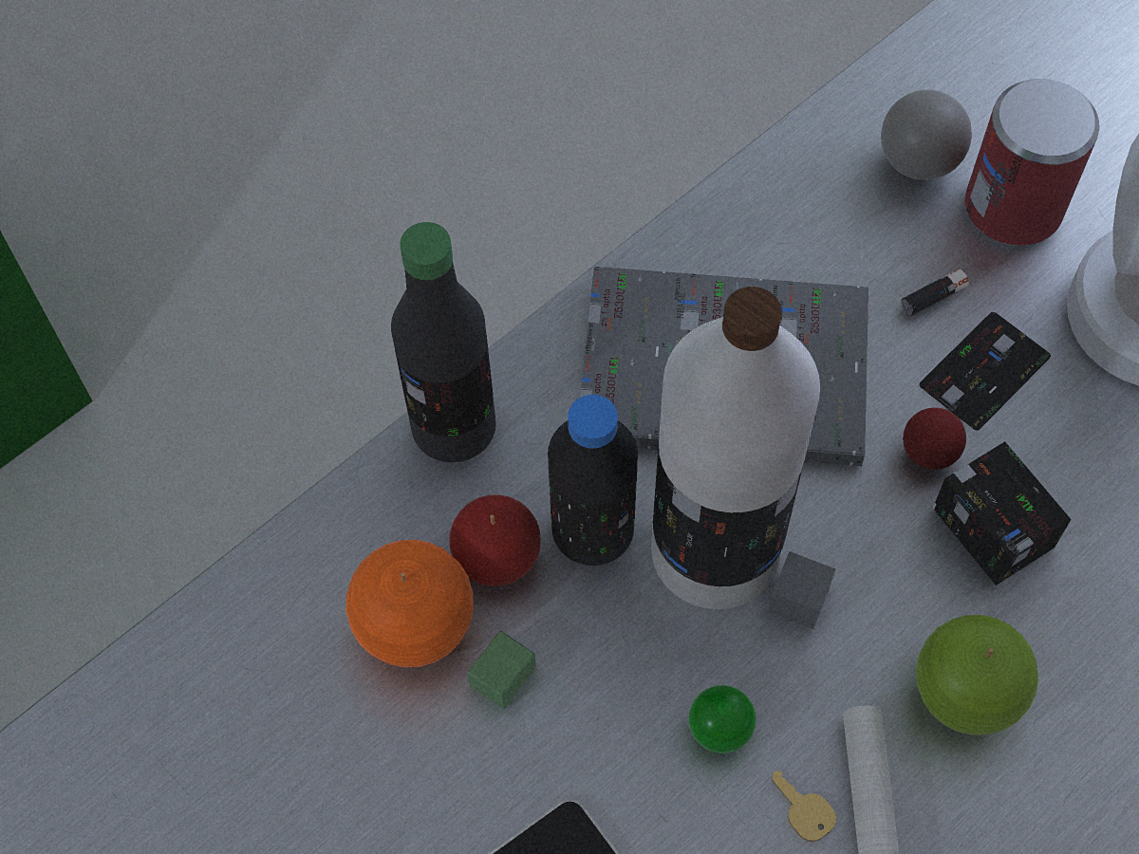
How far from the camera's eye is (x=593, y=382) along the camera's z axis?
1.221 m

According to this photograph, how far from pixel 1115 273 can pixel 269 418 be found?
132.2 cm

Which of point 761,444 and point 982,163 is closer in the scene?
point 761,444

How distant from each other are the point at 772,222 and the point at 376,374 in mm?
1104

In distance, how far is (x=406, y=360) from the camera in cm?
109.9

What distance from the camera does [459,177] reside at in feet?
8.101

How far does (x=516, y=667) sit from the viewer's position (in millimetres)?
1114

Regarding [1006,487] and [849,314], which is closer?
[1006,487]

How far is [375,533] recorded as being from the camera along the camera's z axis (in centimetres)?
118.8

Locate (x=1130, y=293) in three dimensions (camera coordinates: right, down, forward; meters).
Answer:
(0.389, -0.093, 1.204)

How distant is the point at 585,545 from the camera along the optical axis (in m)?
1.146

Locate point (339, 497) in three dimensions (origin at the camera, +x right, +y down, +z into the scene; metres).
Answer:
(-0.159, 0.049, 1.201)

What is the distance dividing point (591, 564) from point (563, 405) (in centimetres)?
12.5

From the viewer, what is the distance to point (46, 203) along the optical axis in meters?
2.458

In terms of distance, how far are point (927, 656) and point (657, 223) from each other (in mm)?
399

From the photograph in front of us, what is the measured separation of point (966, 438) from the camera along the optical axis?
1216 mm
